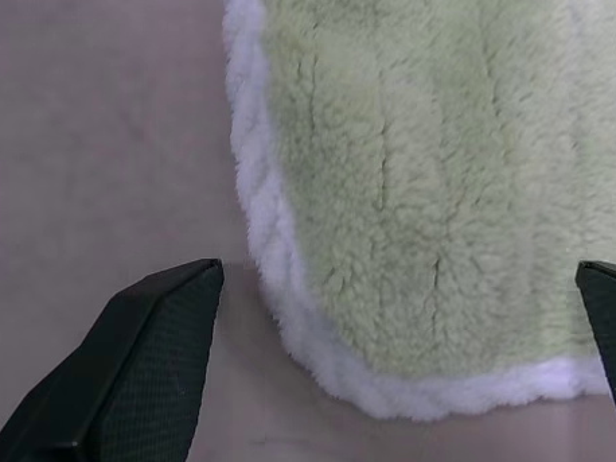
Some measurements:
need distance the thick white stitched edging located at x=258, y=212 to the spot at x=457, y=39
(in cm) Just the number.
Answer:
4.9
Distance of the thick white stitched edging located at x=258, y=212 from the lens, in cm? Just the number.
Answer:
9.6
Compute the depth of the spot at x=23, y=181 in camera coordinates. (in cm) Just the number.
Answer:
10.0
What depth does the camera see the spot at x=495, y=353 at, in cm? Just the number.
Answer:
9.7
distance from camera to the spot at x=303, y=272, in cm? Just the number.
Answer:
9.4
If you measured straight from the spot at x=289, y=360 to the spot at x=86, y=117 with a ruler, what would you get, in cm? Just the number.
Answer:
5.9
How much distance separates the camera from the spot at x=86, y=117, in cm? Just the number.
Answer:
10.2
